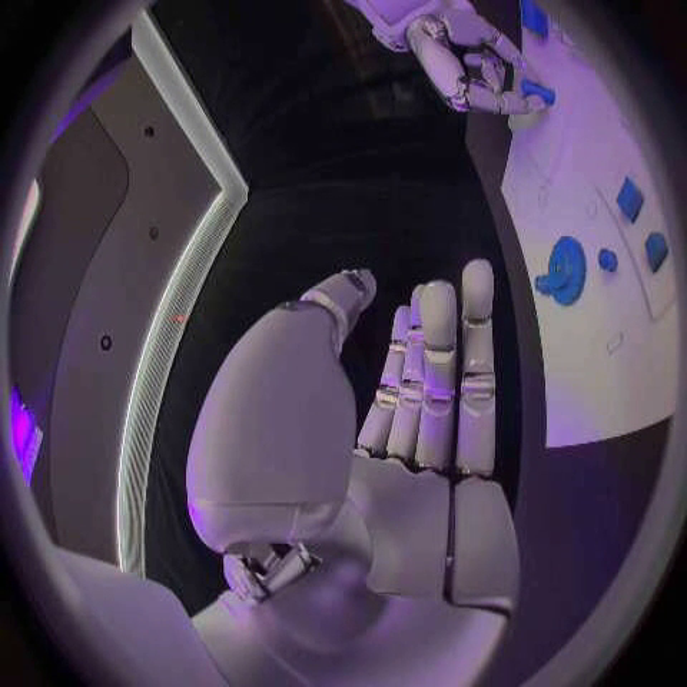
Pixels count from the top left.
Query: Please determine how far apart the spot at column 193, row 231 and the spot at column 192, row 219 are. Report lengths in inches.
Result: 3.2 inches.
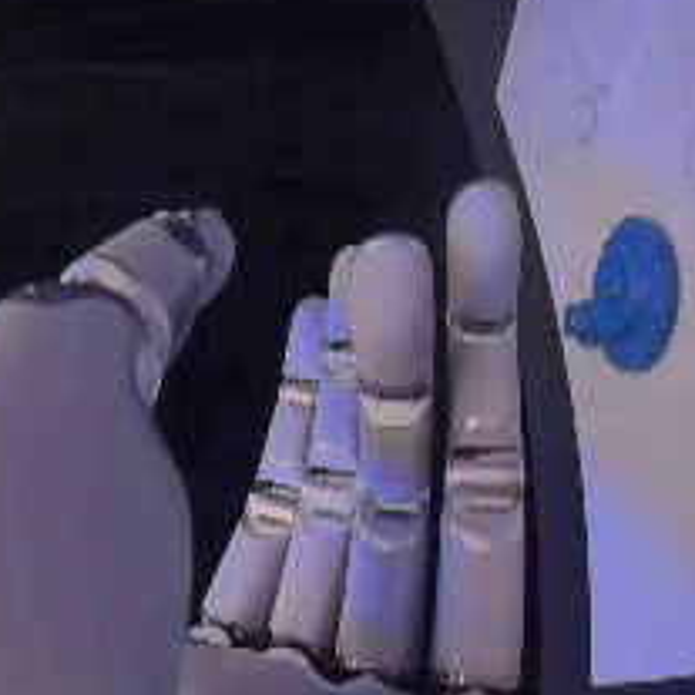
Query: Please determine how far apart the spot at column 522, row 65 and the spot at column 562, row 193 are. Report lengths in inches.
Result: 4.4 inches.
